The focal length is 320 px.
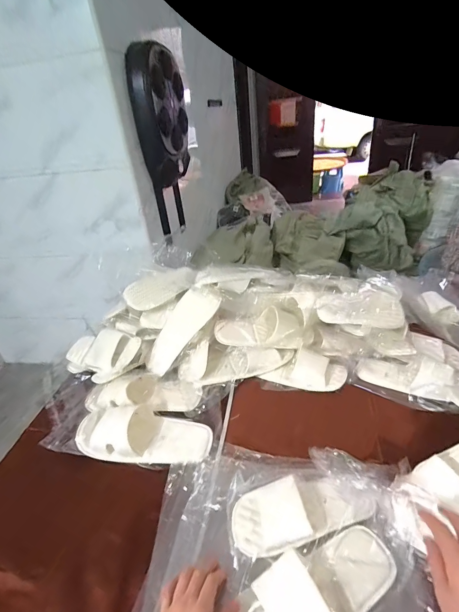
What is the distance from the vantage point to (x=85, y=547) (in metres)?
0.506

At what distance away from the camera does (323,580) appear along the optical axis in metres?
0.432

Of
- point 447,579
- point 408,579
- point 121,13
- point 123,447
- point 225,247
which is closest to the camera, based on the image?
point 447,579

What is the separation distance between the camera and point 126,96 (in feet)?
4.292

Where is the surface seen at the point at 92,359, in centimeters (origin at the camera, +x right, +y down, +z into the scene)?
(-35.6, 13.9, 82.2)

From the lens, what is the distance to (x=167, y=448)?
2.107ft

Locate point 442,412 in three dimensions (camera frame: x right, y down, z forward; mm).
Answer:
(437, 219, 650)

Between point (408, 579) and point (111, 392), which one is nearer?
point (408, 579)

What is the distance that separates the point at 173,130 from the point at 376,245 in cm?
147.0

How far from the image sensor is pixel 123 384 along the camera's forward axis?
75.0 centimetres

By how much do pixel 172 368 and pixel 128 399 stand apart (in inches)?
5.03

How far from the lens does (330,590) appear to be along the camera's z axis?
42.5 centimetres

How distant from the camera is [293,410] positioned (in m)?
0.705

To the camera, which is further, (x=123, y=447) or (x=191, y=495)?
(x=123, y=447)

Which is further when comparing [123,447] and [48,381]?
[48,381]

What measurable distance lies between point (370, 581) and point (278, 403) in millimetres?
344

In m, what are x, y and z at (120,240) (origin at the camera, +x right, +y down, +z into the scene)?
(-0.569, -0.342, 1.651)

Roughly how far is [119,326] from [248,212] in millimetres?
1937

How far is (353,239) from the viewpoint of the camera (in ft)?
7.268

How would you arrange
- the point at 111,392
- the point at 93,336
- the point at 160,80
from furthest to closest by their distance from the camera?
1. the point at 160,80
2. the point at 93,336
3. the point at 111,392

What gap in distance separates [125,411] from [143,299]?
34.8cm

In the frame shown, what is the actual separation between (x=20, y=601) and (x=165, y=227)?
1468mm

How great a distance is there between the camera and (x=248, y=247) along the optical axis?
2.035 metres
